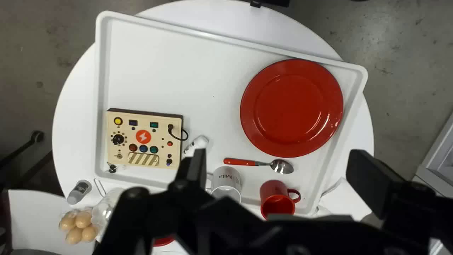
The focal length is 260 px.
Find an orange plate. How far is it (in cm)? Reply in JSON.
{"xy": [292, 108], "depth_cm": 66.4}
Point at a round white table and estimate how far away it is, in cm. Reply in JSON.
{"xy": [74, 124], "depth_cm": 70.5}
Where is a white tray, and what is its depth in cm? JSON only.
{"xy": [166, 78], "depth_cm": 65.2}
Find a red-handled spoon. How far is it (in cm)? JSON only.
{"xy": [241, 162], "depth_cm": 72.4}
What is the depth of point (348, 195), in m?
0.761
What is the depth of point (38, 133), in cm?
158.8
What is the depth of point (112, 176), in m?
0.750
